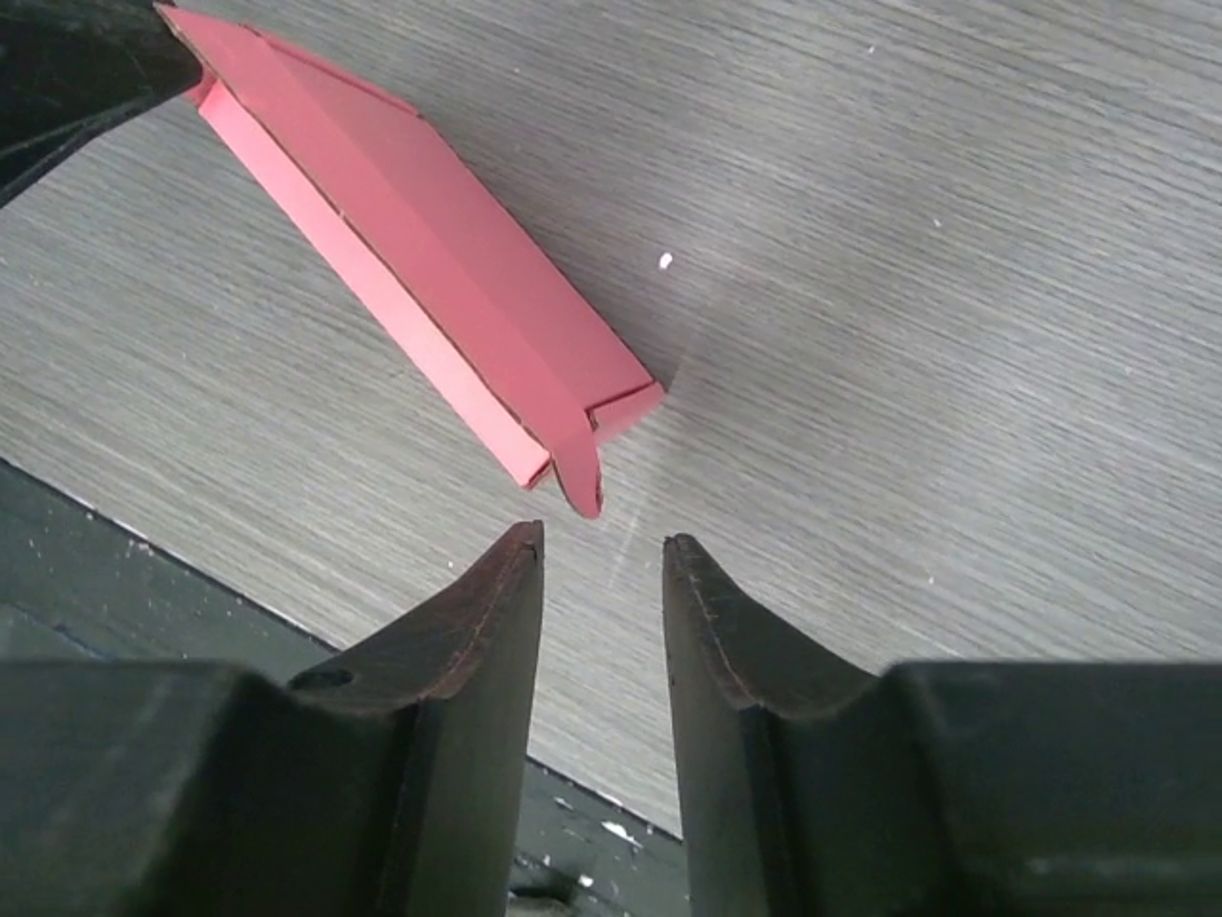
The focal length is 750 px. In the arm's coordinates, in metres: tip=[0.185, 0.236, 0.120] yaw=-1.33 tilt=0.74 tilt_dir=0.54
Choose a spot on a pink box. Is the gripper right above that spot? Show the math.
Pink box: pixel (455, 281)
Spot straight below the gripper: (687, 459)
Offset right in the image ≈ -0.046 m
Offset up in the image ≈ 0.053 m
Image right, in the arm's axes = (cos(yaw), sin(yaw)) = (cos(-1.33), sin(-1.33)) = (0.238, -0.971)
Image up, in the arm's axes = (-sin(yaw), cos(yaw)) = (0.971, 0.238)
Move = offset right · image right + offset up · image up = -0.046 · (0.238, -0.971) + 0.053 · (0.971, 0.238) = (0.041, 0.057) m
Target = tip + move = (0.185, 0.236) + (0.041, 0.057) = (0.226, 0.293) m
Distance to move = √(0.041² + 0.057²) = 0.070 m
Lined up (within 0.02 m)? 0.070 ≥ 0.02, so no
